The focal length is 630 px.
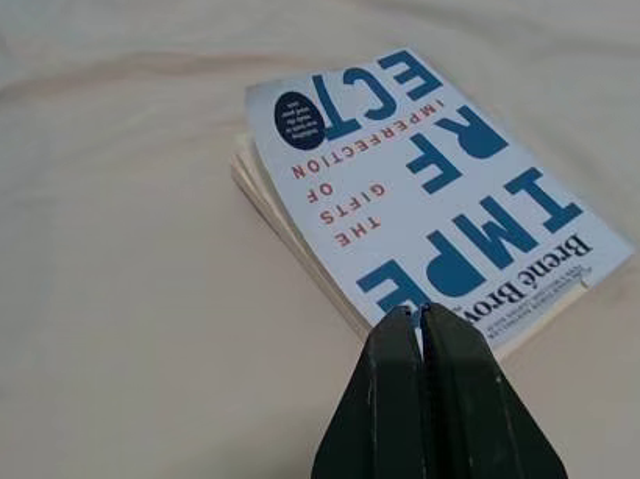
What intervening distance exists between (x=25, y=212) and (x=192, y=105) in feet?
0.426

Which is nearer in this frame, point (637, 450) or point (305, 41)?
point (637, 450)

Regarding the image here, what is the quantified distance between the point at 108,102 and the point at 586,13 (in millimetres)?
338

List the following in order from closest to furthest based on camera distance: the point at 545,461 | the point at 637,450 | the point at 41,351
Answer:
1. the point at 545,461
2. the point at 637,450
3. the point at 41,351

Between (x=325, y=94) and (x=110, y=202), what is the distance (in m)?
0.157

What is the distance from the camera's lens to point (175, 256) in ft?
1.266

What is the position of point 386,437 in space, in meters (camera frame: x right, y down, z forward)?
(0.008, 0.023, 0.072)

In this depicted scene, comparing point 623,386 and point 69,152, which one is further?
point 69,152

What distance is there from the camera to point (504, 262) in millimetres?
322

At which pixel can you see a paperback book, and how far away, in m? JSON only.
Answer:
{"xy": [426, 200], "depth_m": 0.346}

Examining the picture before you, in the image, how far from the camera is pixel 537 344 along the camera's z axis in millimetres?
315

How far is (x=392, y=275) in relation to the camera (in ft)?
1.055

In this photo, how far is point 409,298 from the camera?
1.028 ft

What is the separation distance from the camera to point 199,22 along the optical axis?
48.2 cm

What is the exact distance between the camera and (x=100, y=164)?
0.432m

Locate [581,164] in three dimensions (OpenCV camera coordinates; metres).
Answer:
(0.153, -0.044, 0.361)

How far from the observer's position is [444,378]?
8.1 cm

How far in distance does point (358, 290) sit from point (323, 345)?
0.138 feet
